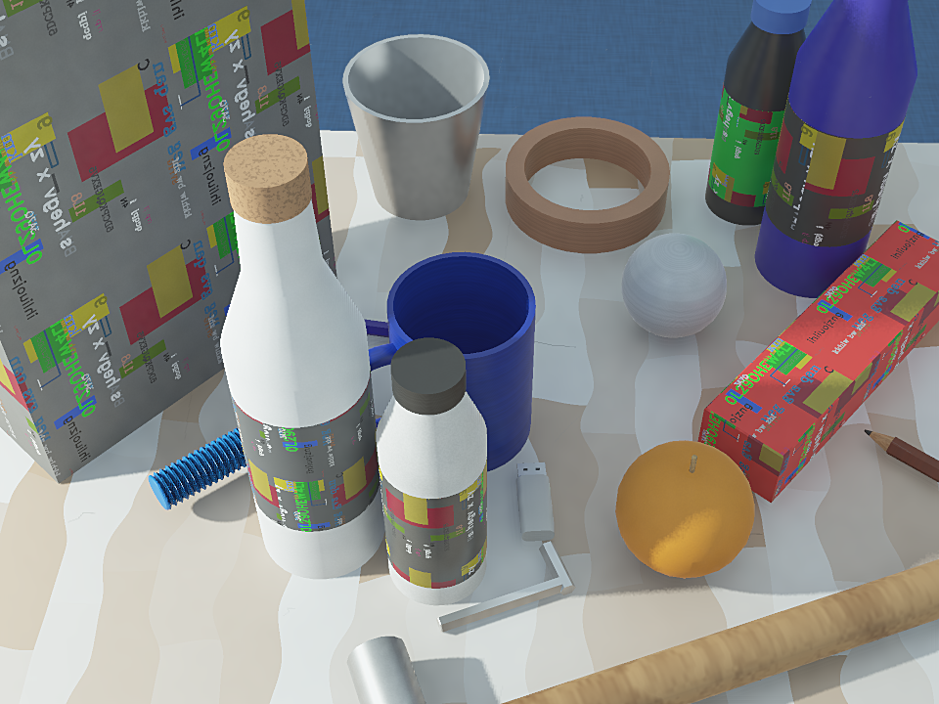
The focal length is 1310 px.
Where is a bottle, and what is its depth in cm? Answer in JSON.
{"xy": [433, 475], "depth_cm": 53.7}
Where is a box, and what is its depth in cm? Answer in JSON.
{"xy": [827, 361], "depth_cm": 66.1}
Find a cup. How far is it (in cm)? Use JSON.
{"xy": [418, 150], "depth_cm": 73.8}
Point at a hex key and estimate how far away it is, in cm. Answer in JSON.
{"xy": [518, 596], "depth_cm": 60.6}
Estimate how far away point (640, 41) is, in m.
2.05
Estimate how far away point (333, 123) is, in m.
1.92
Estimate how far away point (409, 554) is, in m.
0.58
